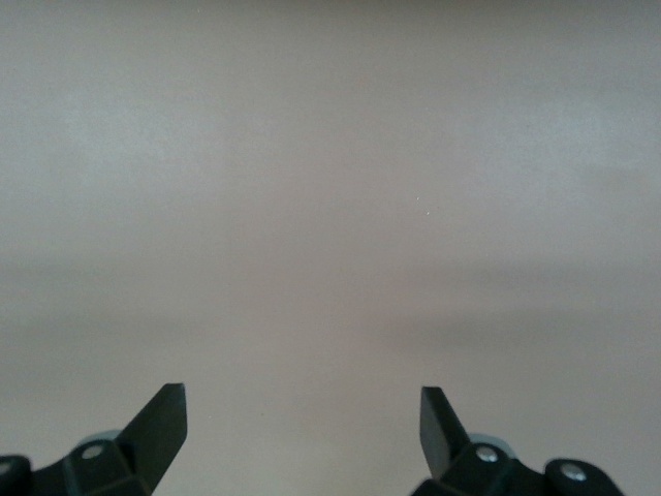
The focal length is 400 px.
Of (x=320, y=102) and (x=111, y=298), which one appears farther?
(x=111, y=298)

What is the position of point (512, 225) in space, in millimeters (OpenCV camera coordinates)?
(233, -31, 516)

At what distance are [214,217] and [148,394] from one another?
26.5 cm

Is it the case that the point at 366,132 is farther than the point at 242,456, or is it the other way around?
the point at 242,456

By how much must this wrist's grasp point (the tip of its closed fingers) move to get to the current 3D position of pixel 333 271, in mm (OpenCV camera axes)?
(11, -31, 360)

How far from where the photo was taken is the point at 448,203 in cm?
51.1

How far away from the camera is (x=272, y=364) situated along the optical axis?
54.3 cm

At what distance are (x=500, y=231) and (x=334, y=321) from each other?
0.247 metres

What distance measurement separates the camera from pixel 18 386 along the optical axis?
54.6cm

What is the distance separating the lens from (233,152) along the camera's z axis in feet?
1.640

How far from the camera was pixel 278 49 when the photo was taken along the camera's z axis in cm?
48.1

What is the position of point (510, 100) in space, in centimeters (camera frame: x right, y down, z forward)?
(22.0, -18.4, 49.2)

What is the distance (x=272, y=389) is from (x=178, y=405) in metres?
0.430

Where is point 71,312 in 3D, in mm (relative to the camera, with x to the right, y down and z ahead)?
(-350, 84, 530)

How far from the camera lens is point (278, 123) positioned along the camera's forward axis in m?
0.495

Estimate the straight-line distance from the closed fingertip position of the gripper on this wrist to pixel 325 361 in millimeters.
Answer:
390

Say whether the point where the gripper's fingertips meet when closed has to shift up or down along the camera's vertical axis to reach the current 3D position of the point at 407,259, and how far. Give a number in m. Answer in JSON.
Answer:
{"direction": "up", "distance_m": 0.046}

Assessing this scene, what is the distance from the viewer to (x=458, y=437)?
0.114 m

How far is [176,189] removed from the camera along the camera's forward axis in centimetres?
50.6

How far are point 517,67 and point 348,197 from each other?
10.27 inches

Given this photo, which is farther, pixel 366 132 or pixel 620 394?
pixel 620 394

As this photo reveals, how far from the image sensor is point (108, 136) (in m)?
0.496

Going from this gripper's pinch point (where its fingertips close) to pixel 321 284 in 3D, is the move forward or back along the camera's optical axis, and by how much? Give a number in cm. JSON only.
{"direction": "forward", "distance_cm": 36.3}

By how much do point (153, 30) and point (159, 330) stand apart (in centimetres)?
37.7

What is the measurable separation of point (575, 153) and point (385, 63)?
0.265 m
